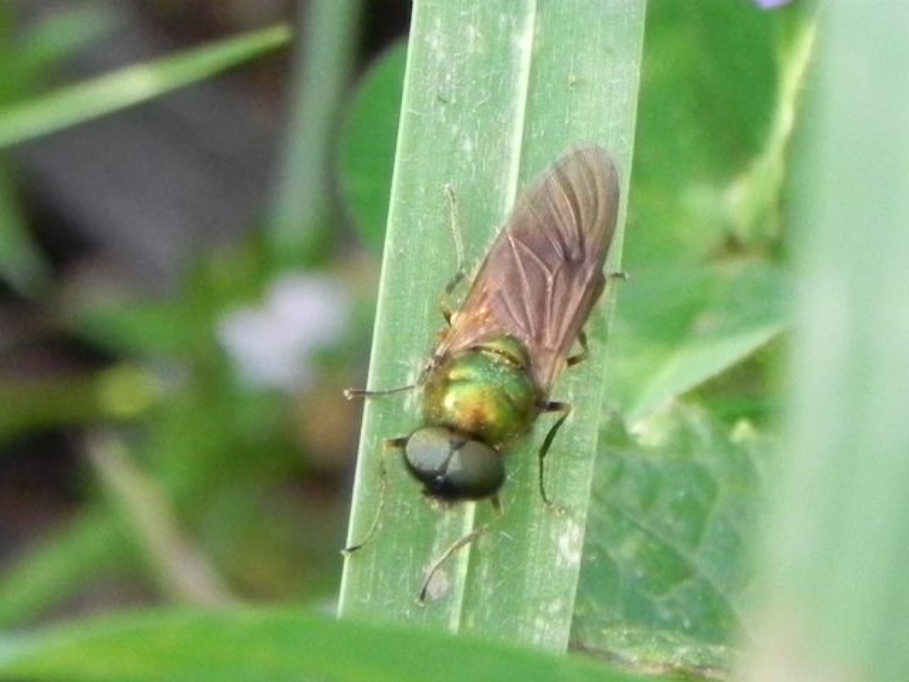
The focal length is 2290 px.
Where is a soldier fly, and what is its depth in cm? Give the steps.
Position in the image: (512, 338)
Edge pixels: (422, 598), (601, 151)
Size in the image = √((601 - 422)² + (598 - 151)²) = 482 px
Actual size ≈ 1.2 cm
Depth = focal length · actual size / size in the image = 2290 · 1.2 / 482 = 5.7 cm
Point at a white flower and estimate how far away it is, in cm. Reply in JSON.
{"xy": [286, 330], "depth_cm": 9.3}
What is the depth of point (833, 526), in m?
0.04
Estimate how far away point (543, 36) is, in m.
0.05
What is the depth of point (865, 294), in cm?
3.6
